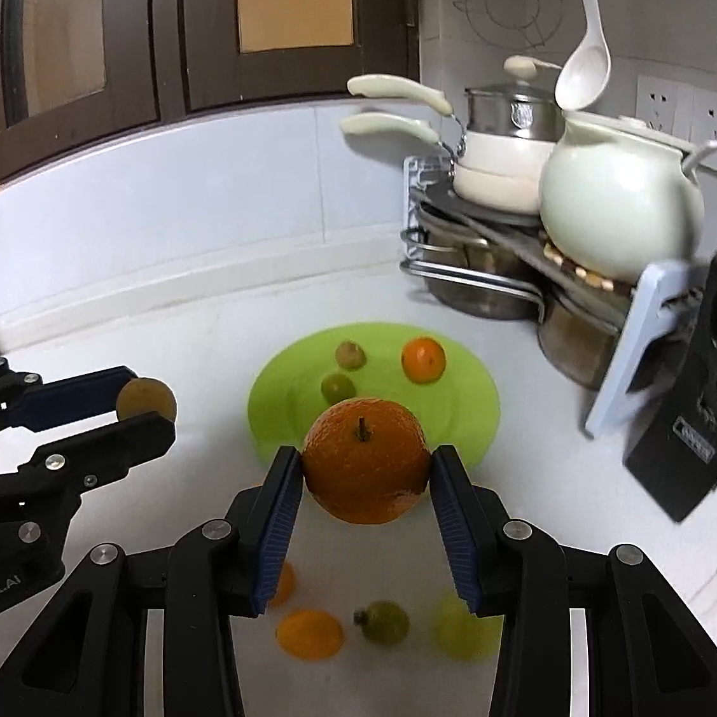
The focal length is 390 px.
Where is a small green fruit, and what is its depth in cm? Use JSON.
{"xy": [384, 620], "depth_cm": 18.0}
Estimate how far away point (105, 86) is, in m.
0.373
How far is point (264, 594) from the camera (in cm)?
6.7
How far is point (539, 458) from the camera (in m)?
0.295
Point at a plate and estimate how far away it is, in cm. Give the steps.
Location: (462, 396)
Endpoints: (250, 390), (499, 397)
Apparent size = √((499 − 250)² + (397 − 390)²) = 249 px
True size ≈ 22.4 cm
Distance = focal length × true size / apparent size = 390 × 22.4 / 249 = 35.1 cm
